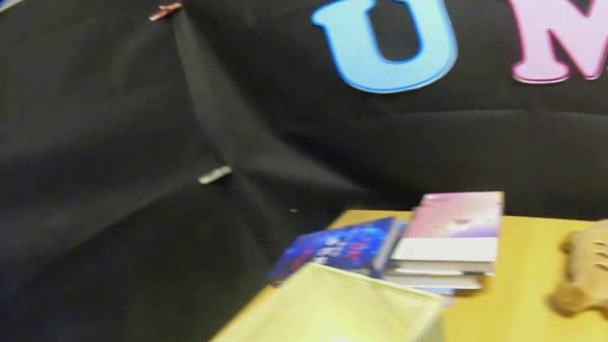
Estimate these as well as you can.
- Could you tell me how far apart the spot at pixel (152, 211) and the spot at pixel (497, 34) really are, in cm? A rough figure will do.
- About 101 centimeters, straight-line.
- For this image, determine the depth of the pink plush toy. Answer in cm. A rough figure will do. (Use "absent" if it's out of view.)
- absent
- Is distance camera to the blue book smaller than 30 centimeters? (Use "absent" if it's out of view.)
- no
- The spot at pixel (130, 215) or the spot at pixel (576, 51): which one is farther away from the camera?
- Looks like the spot at pixel (130, 215).
